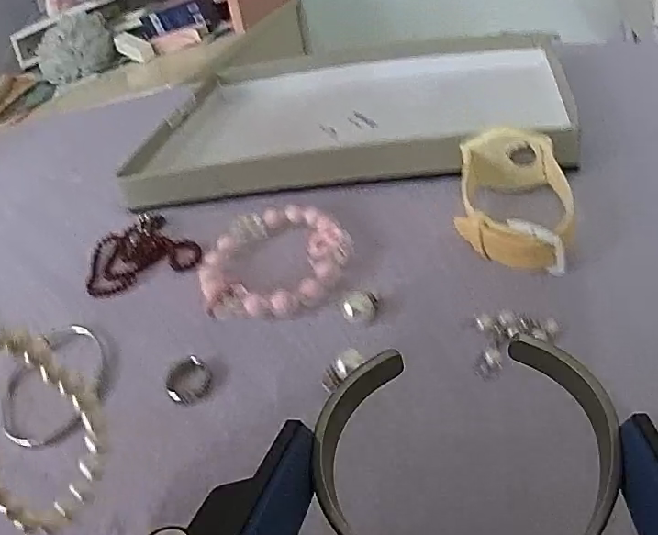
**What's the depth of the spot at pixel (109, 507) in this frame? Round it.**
About 19 cm.

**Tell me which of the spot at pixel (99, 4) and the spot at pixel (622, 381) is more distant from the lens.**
The spot at pixel (99, 4).

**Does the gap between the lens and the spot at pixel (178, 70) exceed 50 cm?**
Yes.

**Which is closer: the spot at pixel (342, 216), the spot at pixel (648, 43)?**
The spot at pixel (342, 216).

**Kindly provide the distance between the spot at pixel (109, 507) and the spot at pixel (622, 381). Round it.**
About 20 cm.

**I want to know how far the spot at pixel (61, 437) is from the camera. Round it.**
About 23 cm.

